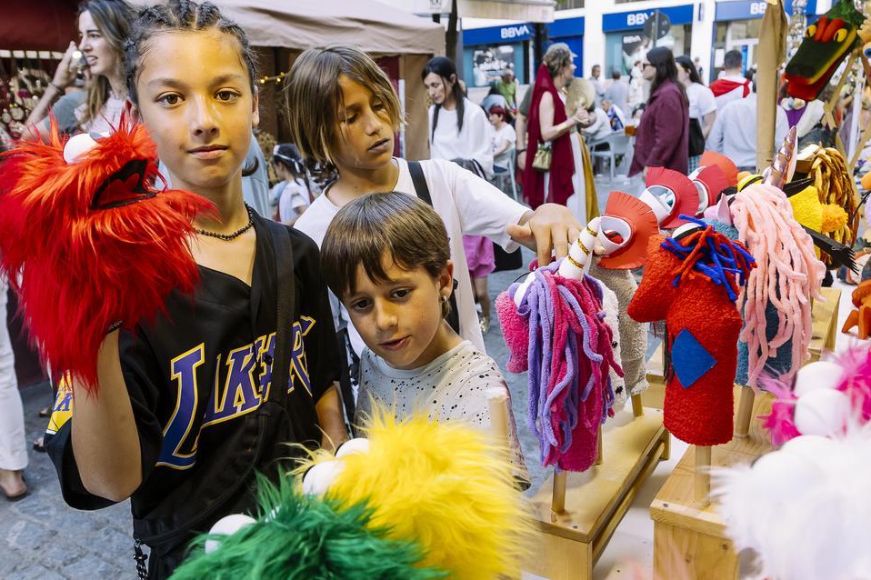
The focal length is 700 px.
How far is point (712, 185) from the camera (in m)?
1.857
